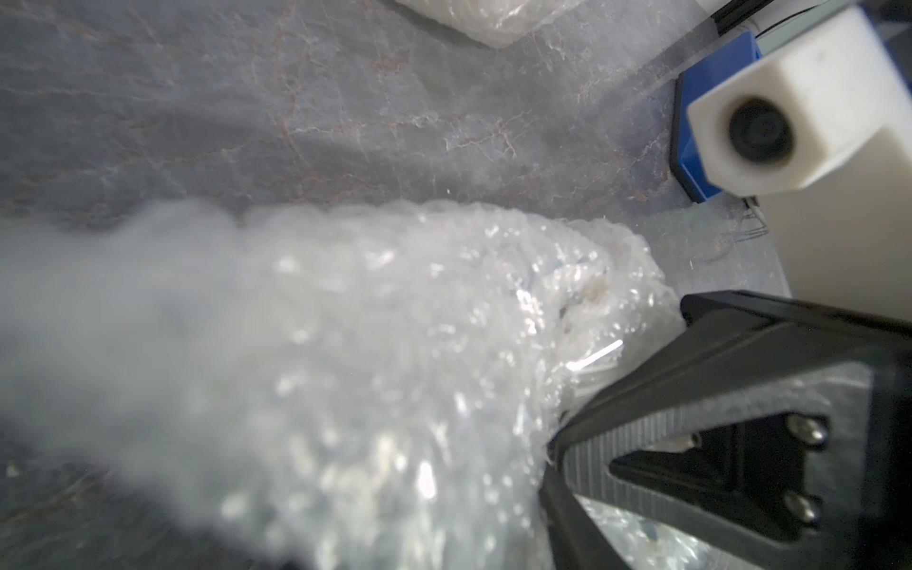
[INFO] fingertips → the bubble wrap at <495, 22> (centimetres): 15
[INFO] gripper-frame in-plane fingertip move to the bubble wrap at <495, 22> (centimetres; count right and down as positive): (2, -12)
